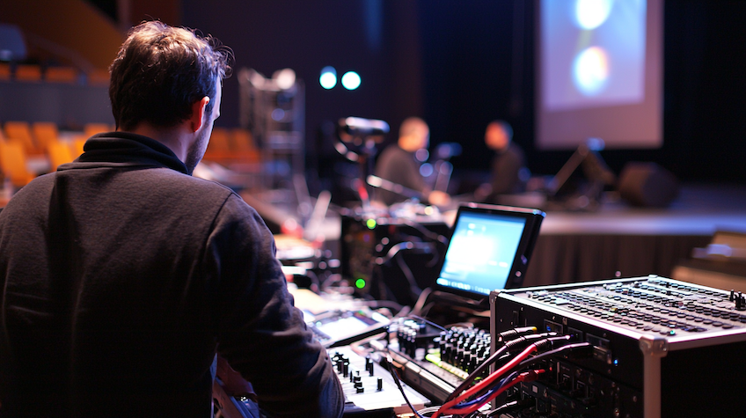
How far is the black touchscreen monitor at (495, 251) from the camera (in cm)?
149.3
